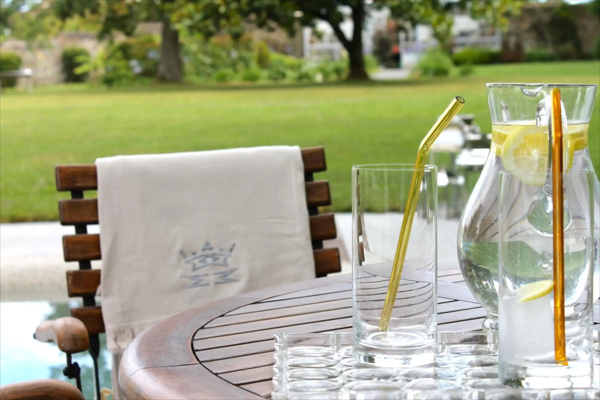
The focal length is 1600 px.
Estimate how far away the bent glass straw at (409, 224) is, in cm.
123.1
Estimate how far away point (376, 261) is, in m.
1.239
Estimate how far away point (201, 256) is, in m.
2.013
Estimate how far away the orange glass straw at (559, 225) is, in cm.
116.6
